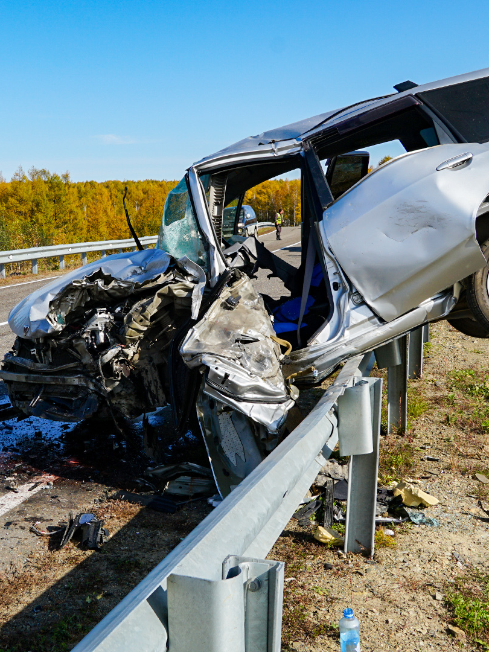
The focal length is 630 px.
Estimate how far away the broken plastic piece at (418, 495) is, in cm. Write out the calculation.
Edges: (399, 483), (433, 505)
Actual size ≈ 23.1 cm
Apparent size = √((433 - 399)² + (505 - 483)²) = 40 px
Distance from the camera = focal length · actual size / apparent size = 630 · 23.1 / 40 = 363.8 cm
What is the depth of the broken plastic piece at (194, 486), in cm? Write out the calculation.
Edges: (166, 484), (217, 490)
Actual size ≈ 32.0 cm
Apparent size = √((217 - 166)² + (490 - 484)²) = 51 px
Distance from the camera = focal length · actual size / apparent size = 630 · 32.0 / 51 = 395.3 cm
